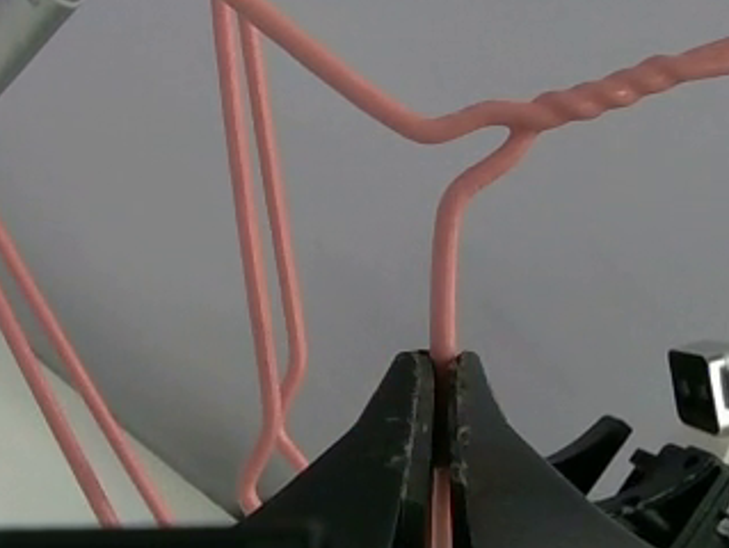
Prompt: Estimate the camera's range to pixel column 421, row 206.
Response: around 67.9 centimeters

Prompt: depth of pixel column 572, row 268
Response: around 68.8 centimeters

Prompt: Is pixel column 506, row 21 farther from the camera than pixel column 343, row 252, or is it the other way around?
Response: pixel column 343, row 252

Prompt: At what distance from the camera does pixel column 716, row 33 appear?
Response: around 59.0 centimeters

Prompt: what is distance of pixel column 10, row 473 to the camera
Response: around 65.3 centimeters

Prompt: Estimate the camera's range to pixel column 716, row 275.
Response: around 67.4 centimeters

